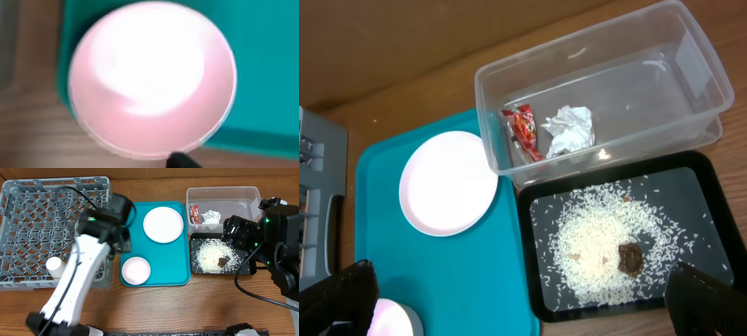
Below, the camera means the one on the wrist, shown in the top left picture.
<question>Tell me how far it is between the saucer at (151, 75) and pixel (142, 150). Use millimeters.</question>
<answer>60</answer>
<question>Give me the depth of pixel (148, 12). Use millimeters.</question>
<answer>266</answer>
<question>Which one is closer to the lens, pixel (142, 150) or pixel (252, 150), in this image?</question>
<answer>pixel (142, 150)</answer>
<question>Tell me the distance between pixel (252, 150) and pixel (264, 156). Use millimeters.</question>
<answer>29</answer>
